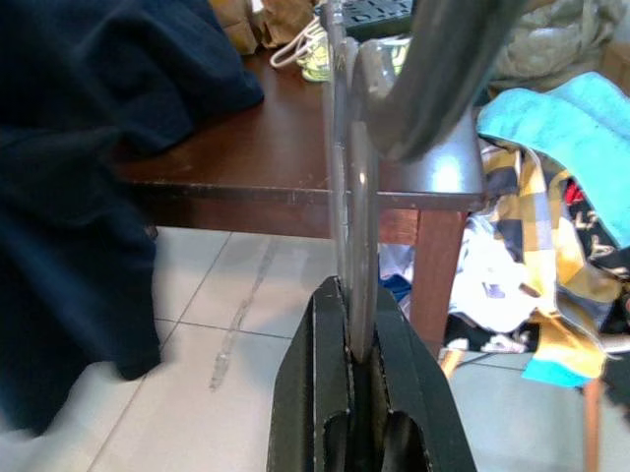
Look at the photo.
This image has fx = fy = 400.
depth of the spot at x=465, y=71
1.9 in
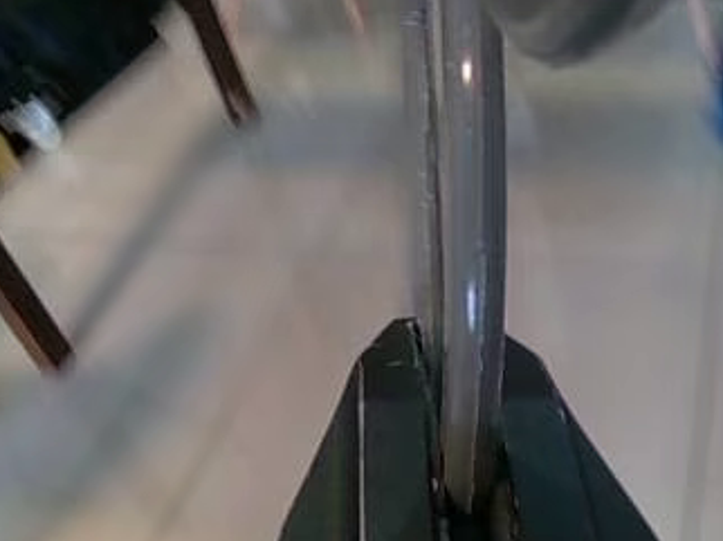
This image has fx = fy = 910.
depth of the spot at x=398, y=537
2.8 in
